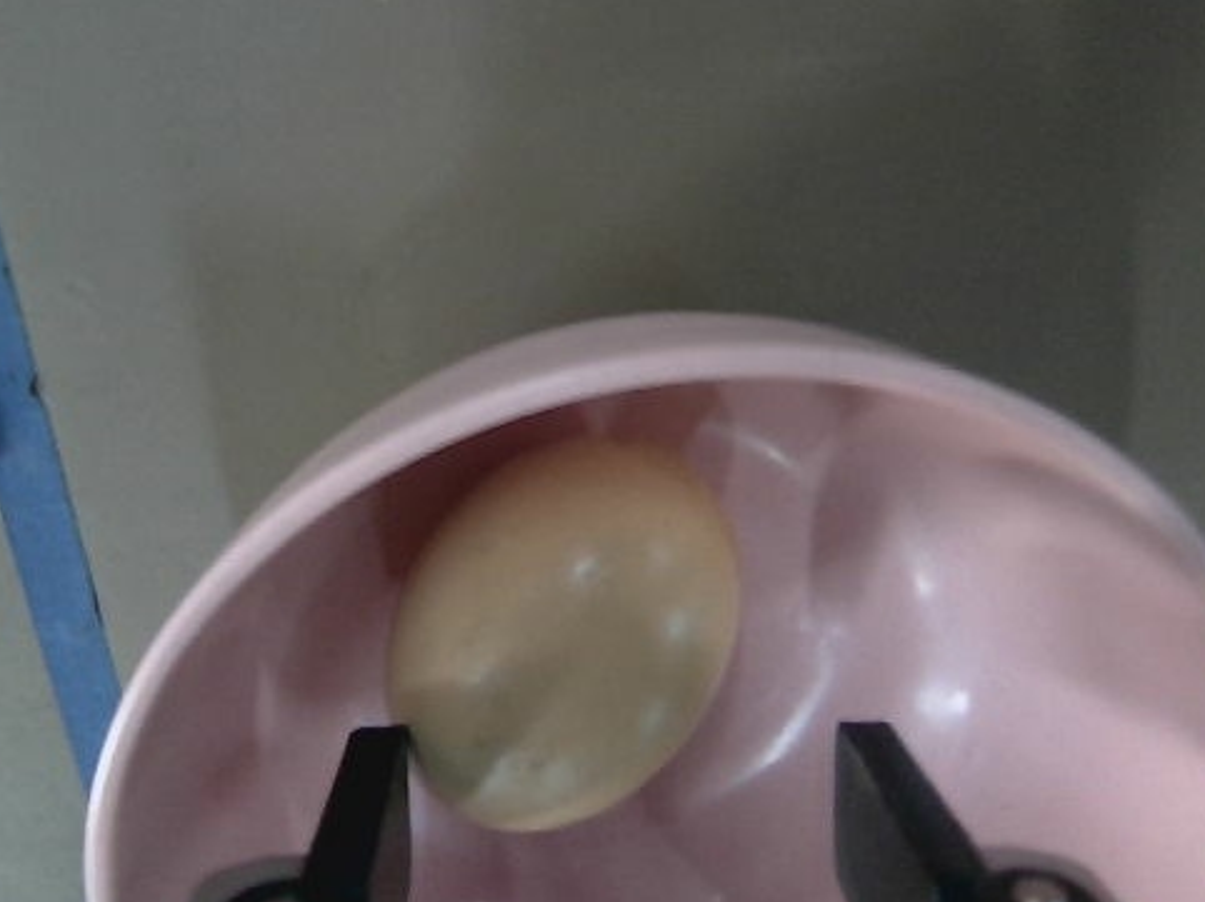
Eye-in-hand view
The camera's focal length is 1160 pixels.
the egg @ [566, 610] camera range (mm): 139
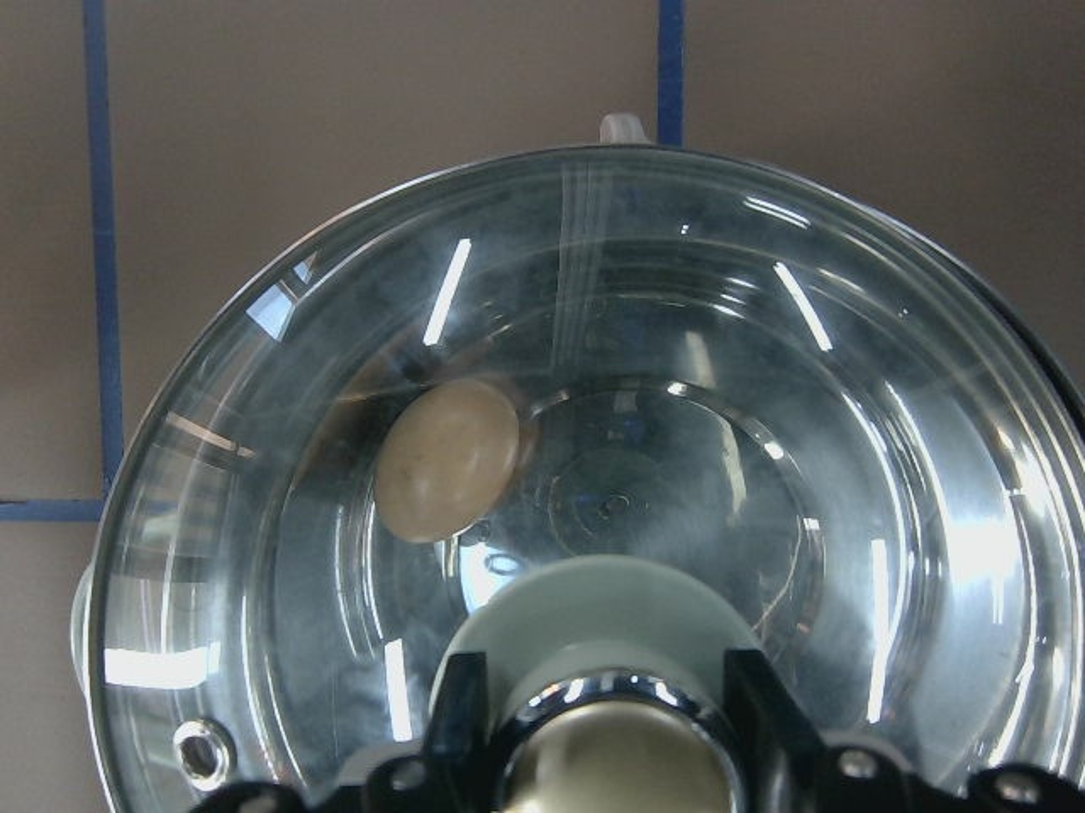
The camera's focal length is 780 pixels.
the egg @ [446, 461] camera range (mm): 260
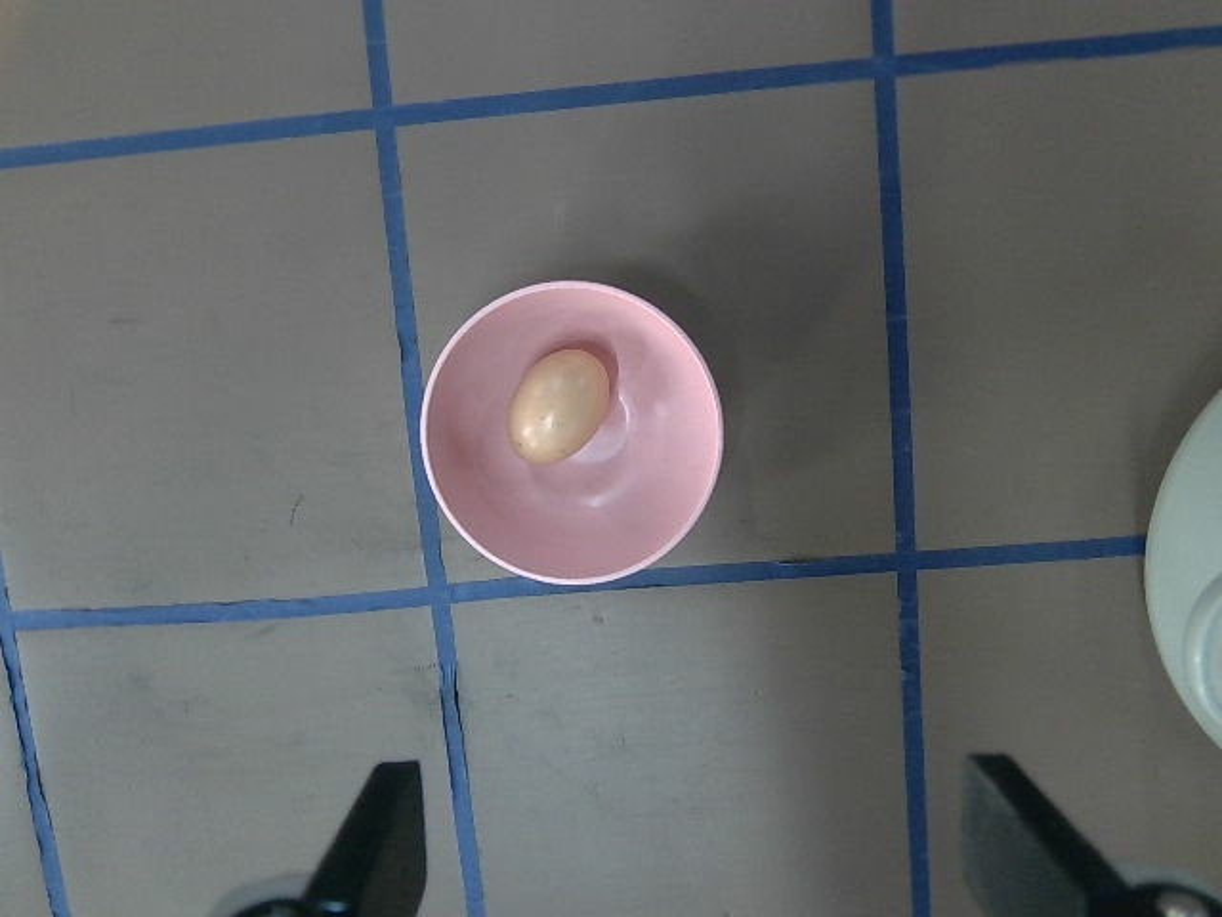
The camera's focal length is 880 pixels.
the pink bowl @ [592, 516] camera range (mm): 433
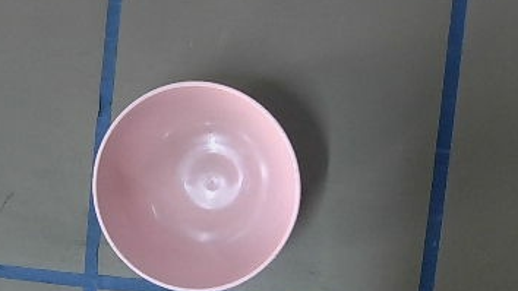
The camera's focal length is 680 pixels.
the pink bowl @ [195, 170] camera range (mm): 474
